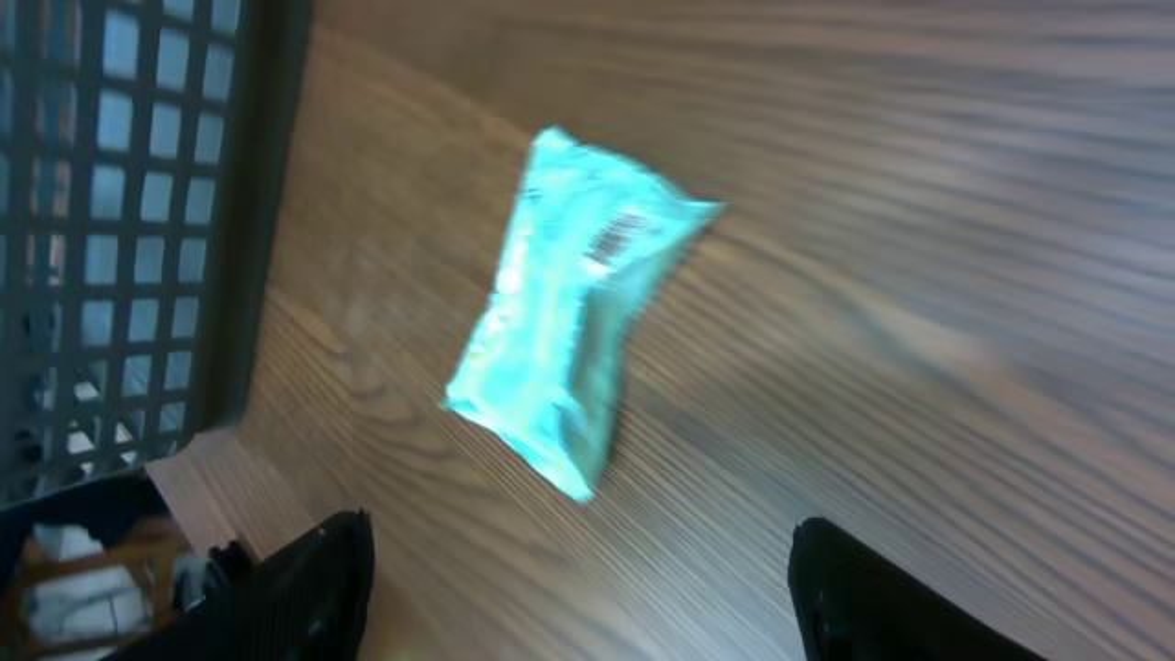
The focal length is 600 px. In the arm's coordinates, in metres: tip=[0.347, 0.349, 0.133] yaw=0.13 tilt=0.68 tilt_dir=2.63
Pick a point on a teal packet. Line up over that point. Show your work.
Teal packet: pixel (606, 223)
Spot straight below the gripper: (793, 414)
Offset right in the image ≈ -0.062 m
Offset up in the image ≈ 0.068 m
Image right, in the arm's axes = (cos(yaw), sin(yaw)) = (cos(0.13), sin(0.13)) = (0.992, 0.130)
Image up, in the arm's axes = (-sin(yaw), cos(yaw)) = (-0.130, 0.992)
Move = offset right * image right + offset up * image up = -0.062 * (0.992, 0.130) + 0.068 * (-0.130, 0.992) = (-0.070, 0.059) m
New position = tip + move = (0.347, 0.349) + (-0.070, 0.059) = (0.277, 0.408) m
Length of the move = sqrt((-0.070)^2 + 0.059^2) = 0.092 m
Lined up before moving (within 0.02 m)? 0.092 >= 0.02, so no
